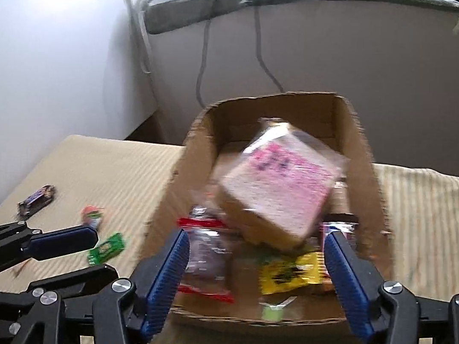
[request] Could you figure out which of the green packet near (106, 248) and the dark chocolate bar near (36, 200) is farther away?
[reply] the dark chocolate bar
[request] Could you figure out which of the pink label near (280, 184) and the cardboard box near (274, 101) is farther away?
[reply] the cardboard box
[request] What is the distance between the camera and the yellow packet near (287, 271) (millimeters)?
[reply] ~187 millimeters
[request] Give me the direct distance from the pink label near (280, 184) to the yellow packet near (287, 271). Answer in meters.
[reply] ~0.069 meters
